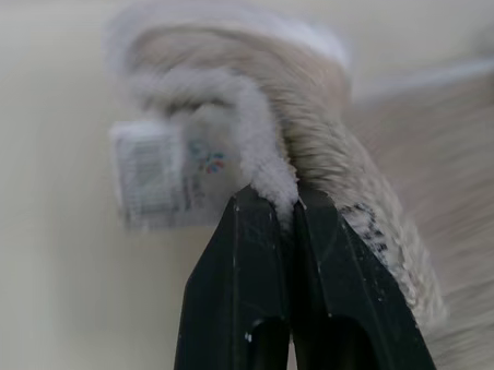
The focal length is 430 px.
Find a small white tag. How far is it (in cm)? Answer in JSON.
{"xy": [178, 174], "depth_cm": 10.9}
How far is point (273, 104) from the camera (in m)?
0.103
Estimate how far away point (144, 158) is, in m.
0.111
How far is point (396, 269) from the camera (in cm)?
9.6
